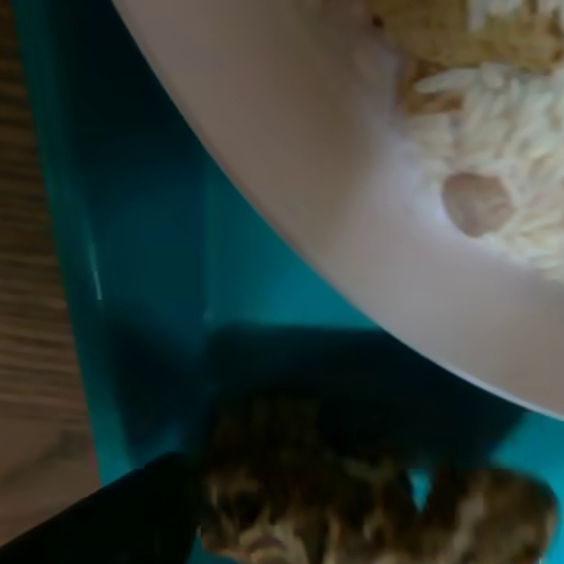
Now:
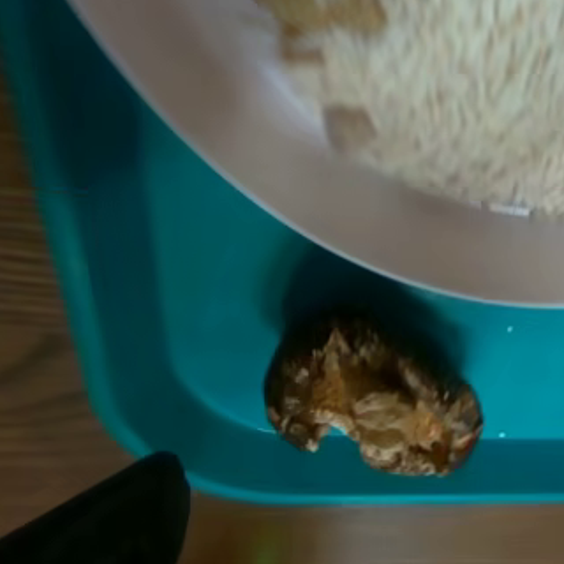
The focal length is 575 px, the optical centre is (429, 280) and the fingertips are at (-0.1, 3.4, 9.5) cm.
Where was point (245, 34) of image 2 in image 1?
[353, 69]
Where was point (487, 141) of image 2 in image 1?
out of view
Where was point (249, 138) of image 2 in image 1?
[360, 229]
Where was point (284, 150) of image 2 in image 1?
[395, 238]
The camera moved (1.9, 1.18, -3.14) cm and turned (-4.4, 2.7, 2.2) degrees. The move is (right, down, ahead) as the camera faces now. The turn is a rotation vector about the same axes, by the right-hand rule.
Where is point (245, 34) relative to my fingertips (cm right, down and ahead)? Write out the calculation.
Match in image 1: (353, 69)
Lens distortion: small
Without the rotation = (353, 69) rotated by (4.4, -2.7, -2.2) degrees = (313, 19)
Disparity in x = 313 - 245 = 68 px
Pixels from centre = 313 - 429 = -116 px
Depth = (focal length · move right - pixels from centre · move ahead) / disparity = (575 · 1.9 - (-116) · (-3.14)) / 68 = (1092.5 - 364.24) / 68 = 728.26 / 68 = 10.7 cm
Right of the camera = (x - centre x) · depth / focal length = (245 - 429) · 10.7 / 575 = -3.4 cm
Down from the camera = (y - centre y) · depth / focal length = (34 - 280) · 10.7 / 575 = -4.6 cm
From the fingertips = (right, down, depth) - fingertips = (-3.4, -4.6, 10.7) - (-0.1, 3.4, 9.5) = (-3.3, -8.0, 1.2) cm
Would the fingertips close on that exact spot? no
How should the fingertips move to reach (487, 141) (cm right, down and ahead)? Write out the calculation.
Match in image 1: out of view, so can't triangulate
Estimated depth ≈ 12.0 cm
Right of the camera = (x - centre x) · depth / focal length = (487 - 429) · 12.0 / 575 = 1.2 cm
Down from the camera = (y - centre y) · depth / focal length = (141 - 280) · 12.0 / 575 = -2.9 cm
From the fingertips = (right, down, depth) - fingertips = (1.2, -2.9, 12.0) - (-0.1, 3.4, 9.5) = (1.3, -6.3, 2.5) cm
Would the fingertips close on that exact spot? no
